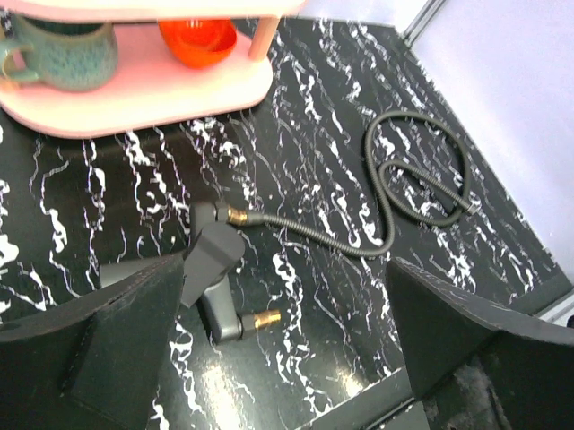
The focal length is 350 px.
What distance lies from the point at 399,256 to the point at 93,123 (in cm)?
47.6

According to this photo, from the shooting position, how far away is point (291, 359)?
0.422 metres

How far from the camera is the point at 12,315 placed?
34.1cm

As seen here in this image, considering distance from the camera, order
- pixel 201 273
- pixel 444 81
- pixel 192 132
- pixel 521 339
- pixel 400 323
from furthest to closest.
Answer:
pixel 444 81
pixel 192 132
pixel 201 273
pixel 400 323
pixel 521 339

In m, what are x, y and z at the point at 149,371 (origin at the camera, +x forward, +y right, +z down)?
(0.113, -0.045, 0.050)

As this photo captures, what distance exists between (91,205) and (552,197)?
856 mm

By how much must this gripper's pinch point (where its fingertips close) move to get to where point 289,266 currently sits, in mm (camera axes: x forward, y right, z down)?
(328, 3, 46)

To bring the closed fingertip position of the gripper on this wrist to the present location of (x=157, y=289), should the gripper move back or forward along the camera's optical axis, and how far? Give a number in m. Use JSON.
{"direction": "back", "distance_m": 0.030}

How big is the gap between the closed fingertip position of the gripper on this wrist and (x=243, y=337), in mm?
275

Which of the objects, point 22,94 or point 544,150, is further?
point 544,150

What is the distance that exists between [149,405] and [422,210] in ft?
1.938

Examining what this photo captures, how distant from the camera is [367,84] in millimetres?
740

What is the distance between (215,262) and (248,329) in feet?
0.337

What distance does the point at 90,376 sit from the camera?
7.9cm

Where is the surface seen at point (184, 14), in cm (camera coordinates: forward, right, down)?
(36.1, -10.8, -21.2)

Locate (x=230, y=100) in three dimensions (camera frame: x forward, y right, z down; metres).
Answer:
(0.544, -0.089, -0.184)

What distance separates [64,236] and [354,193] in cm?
41.6

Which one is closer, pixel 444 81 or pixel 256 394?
pixel 256 394

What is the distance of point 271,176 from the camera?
21.06 inches

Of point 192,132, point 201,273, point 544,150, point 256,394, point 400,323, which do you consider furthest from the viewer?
point 544,150

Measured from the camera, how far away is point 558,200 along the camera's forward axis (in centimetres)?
72.4

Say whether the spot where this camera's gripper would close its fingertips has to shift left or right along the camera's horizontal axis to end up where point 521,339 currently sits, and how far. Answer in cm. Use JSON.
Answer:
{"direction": "right", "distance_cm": 4.5}

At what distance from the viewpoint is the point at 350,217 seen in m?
0.557

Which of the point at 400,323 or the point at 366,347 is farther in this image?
the point at 366,347

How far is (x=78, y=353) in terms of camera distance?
0.246 feet

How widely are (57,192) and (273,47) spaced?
1.559 feet

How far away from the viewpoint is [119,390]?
0.094 metres
